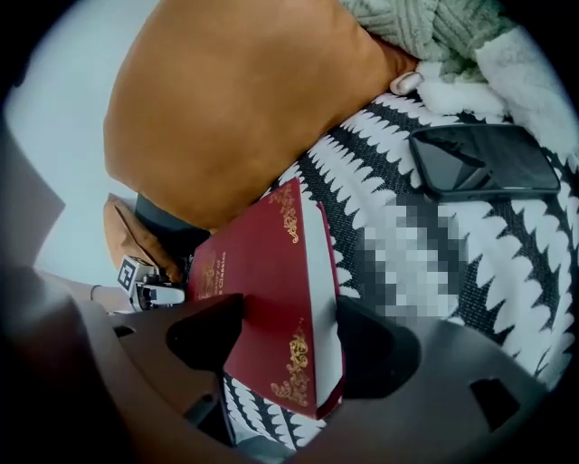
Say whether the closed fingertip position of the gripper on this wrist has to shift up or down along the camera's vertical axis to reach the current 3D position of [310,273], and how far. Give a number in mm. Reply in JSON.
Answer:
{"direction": "up", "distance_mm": 29}

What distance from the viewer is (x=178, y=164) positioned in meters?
0.166

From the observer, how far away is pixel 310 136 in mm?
179

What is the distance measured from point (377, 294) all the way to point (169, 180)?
12.36 inches

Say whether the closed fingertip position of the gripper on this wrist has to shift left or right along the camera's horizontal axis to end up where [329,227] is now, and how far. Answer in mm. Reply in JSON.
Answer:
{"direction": "right", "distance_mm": 46}

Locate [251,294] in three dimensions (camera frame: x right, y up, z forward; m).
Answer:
(-0.028, -0.047, 0.092)

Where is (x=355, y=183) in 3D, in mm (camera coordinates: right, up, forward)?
(65, 47, 126)

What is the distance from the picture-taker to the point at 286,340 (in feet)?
0.213

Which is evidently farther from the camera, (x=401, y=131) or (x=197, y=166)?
(x=197, y=166)

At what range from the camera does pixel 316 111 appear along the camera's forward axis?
15.1 centimetres

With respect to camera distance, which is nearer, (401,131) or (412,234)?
(412,234)

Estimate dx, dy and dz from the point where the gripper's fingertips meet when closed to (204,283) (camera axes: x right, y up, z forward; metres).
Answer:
(-0.087, -0.005, 0.026)

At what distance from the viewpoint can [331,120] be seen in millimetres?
164

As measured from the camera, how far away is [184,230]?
42.4cm

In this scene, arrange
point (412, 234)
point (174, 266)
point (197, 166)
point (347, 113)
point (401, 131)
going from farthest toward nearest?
point (174, 266), point (197, 166), point (347, 113), point (401, 131), point (412, 234)

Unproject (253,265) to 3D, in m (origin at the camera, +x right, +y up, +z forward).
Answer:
(-0.027, -0.026, 0.099)

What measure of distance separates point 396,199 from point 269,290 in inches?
4.69

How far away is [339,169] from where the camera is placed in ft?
0.473

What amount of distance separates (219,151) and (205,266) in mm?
159

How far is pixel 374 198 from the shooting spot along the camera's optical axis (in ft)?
0.355

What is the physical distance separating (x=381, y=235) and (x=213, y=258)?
0.160 metres

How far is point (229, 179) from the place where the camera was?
8.23 inches

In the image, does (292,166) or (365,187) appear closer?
(365,187)

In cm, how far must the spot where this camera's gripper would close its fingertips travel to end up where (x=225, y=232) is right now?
8.2

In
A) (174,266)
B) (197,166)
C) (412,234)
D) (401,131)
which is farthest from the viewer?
(174,266)

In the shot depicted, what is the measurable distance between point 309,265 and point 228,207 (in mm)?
233

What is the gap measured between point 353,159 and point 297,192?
0.092 metres
